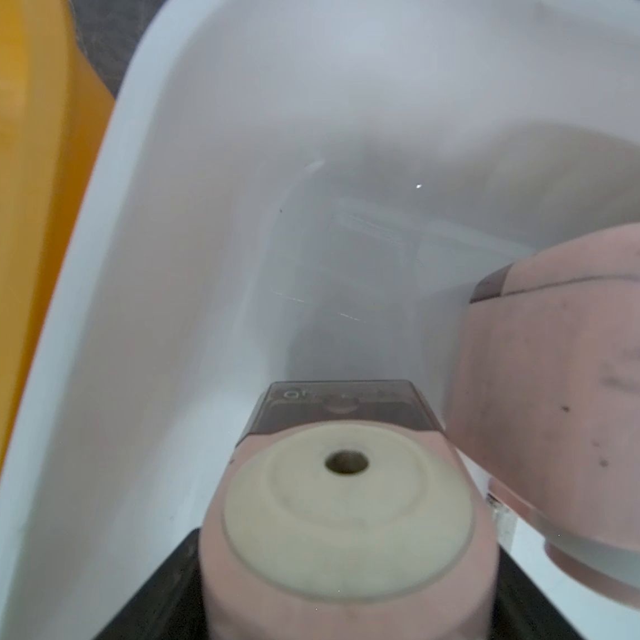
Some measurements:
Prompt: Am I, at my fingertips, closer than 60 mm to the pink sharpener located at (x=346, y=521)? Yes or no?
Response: Yes.

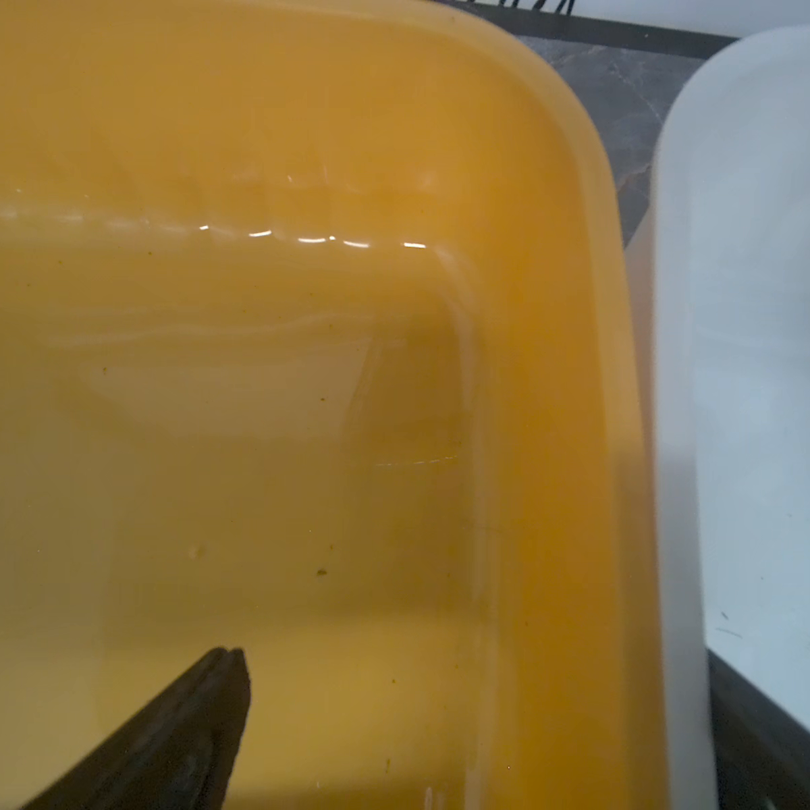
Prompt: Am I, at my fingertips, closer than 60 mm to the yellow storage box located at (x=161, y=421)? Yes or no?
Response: No.

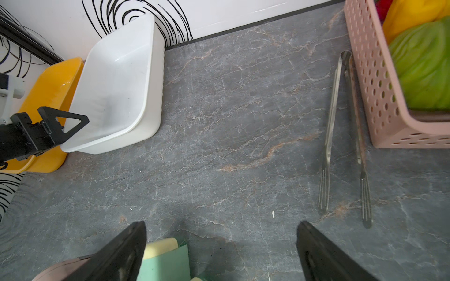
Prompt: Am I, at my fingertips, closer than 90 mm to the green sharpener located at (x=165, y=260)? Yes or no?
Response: No.

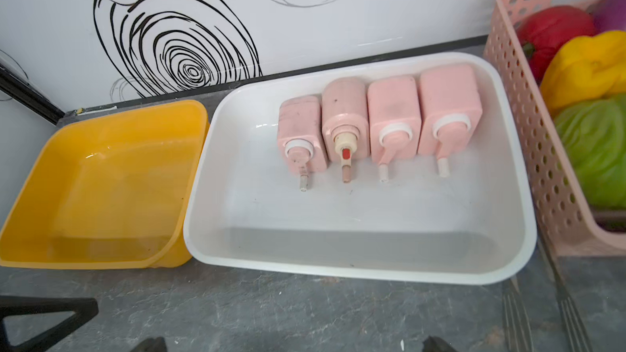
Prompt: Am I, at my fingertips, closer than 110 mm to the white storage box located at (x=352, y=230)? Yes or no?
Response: No.

